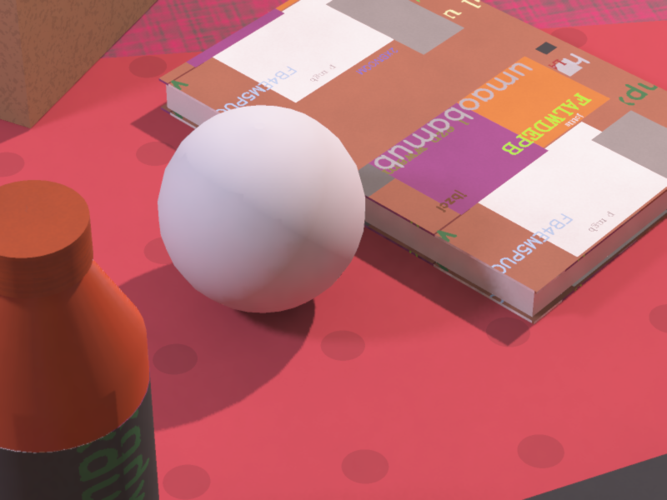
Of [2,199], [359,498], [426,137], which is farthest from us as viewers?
[426,137]

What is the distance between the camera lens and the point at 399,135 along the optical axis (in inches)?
28.91

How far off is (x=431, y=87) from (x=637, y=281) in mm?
113

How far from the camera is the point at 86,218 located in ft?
1.671

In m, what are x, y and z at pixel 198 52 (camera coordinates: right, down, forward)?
(-0.051, -0.075, 0.797)

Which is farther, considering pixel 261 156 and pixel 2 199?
pixel 261 156

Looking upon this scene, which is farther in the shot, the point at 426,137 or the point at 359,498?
the point at 426,137

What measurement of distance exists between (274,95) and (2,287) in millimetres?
262

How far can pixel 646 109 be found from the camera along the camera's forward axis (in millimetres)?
746

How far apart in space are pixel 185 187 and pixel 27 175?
110mm

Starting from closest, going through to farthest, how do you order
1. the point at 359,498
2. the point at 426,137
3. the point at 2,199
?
1. the point at 2,199
2. the point at 359,498
3. the point at 426,137

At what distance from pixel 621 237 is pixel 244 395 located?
0.144 meters

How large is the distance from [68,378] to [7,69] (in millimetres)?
255

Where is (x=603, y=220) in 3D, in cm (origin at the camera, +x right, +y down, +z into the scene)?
(9.0, -1.0, 69.9)

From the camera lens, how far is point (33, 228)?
50.6 cm

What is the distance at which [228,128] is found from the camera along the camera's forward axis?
0.652m

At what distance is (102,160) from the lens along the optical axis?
74.6 cm

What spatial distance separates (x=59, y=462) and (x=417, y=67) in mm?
285

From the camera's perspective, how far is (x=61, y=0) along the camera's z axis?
752 mm

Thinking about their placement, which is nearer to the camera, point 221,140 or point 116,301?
point 116,301

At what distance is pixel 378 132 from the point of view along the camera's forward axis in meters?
0.735

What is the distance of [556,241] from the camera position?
0.690 m

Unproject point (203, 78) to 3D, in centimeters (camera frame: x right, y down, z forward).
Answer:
(-4.7, -6.2, 76.0)
